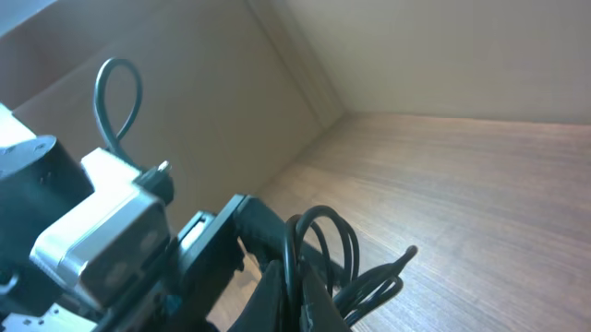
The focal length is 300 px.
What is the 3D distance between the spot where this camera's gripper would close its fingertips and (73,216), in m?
0.094

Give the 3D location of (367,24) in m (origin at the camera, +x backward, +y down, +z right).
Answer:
(-0.754, -0.358, 0.191)

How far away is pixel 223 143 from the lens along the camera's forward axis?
37.50 inches

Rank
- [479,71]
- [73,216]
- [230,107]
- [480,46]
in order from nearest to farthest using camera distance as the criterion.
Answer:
[73,216] < [480,46] < [479,71] < [230,107]

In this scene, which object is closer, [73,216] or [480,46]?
[73,216]

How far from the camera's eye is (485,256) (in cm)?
44.3

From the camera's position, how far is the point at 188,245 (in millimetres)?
178

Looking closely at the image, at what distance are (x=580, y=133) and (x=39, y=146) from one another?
0.728 metres

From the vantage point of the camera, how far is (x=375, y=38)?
766 millimetres

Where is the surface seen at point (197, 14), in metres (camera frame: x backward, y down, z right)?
(-0.865, -0.440, -0.277)

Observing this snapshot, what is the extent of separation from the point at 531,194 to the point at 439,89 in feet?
1.114

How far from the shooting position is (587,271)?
0.364 metres

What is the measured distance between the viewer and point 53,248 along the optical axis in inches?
4.43

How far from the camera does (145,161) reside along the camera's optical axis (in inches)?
34.60

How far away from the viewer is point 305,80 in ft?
3.346

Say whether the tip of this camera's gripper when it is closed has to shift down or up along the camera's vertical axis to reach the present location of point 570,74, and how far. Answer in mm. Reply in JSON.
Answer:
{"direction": "up", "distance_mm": 188}

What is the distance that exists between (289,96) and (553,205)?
0.752 metres

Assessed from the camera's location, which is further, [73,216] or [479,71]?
[479,71]

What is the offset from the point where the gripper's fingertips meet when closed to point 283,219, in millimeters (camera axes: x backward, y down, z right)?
(-721, 111, -23)

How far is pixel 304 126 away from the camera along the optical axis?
105.0 centimetres

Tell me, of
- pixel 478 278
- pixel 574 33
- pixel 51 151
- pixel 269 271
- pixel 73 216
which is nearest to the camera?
pixel 269 271

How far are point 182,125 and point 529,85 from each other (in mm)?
850

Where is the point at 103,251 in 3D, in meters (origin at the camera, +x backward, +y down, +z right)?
(-0.120, 0.035, -0.076)

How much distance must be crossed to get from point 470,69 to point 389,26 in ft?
0.690

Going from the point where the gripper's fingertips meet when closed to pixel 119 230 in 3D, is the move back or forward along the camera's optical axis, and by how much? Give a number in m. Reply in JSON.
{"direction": "forward", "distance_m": 0.029}

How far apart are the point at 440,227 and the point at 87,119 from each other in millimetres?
907

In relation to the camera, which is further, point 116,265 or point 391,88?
point 391,88
